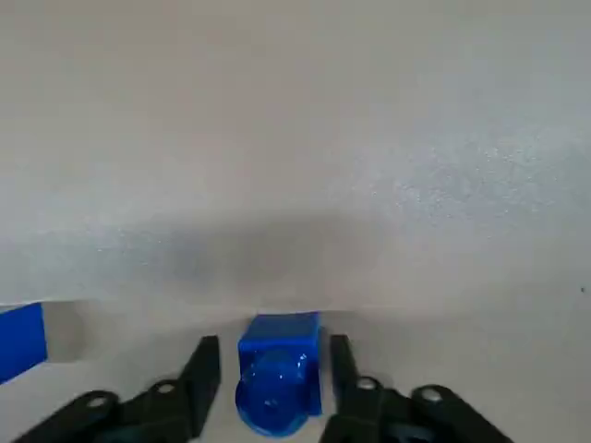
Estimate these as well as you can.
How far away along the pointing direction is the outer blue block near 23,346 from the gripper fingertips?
about 0.018 metres
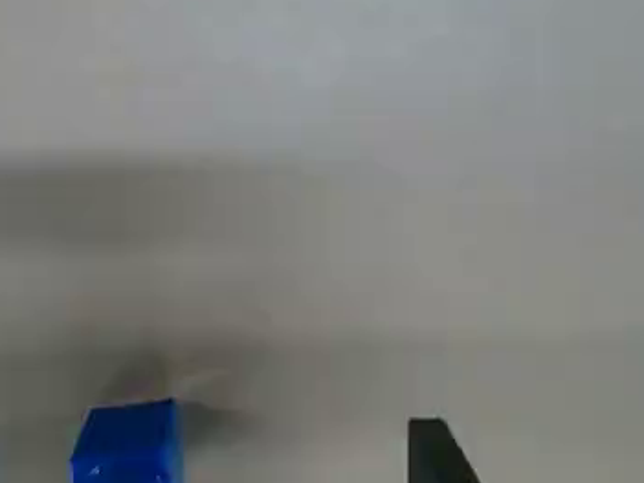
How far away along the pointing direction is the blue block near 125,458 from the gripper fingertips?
about 0.051 metres
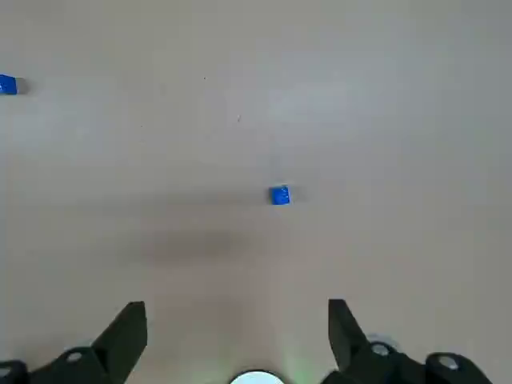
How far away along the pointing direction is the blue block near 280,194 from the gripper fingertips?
about 0.441 metres
